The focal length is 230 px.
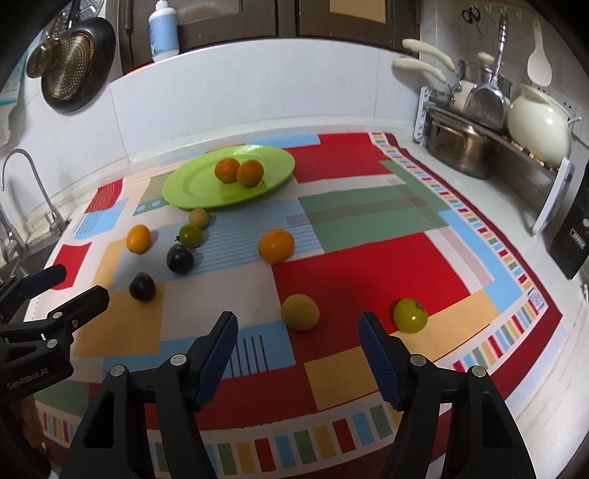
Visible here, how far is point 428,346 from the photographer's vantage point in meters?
0.152

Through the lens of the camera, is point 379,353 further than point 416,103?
No

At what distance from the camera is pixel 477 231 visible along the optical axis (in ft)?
0.827

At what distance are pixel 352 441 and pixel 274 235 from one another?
0.182 m

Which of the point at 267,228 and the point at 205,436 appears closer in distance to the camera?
the point at 205,436

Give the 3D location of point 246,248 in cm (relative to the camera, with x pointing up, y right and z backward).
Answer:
(0.5, -5.5, -23.7)

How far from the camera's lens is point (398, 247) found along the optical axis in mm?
234

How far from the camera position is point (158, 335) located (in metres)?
0.164

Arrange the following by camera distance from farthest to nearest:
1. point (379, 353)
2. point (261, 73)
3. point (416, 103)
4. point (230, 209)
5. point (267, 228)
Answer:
point (416, 103)
point (261, 73)
point (230, 209)
point (267, 228)
point (379, 353)

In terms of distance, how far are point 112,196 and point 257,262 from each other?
1.316 feet

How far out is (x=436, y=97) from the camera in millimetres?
394

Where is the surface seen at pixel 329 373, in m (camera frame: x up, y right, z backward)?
(-0.086, 0.023, -0.146)

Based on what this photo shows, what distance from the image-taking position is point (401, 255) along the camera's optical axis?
0.735ft

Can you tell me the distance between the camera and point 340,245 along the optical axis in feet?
0.776

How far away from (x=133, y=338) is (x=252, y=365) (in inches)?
4.71

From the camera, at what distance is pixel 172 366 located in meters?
0.065

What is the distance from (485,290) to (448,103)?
1.525 ft
